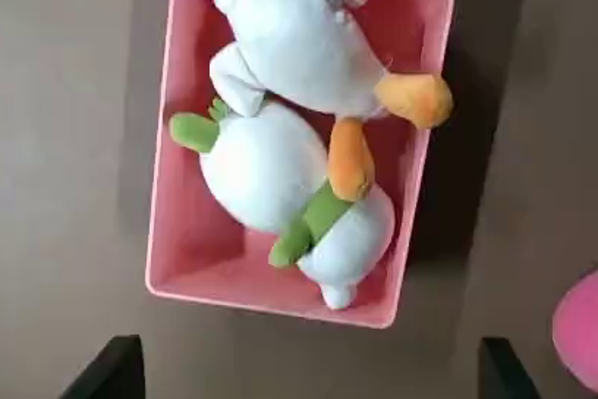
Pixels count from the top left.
Query: Are the gripper fingertips closer than 20cm to the box at (169, 244)?
[A] Yes
[B] No
Result: B
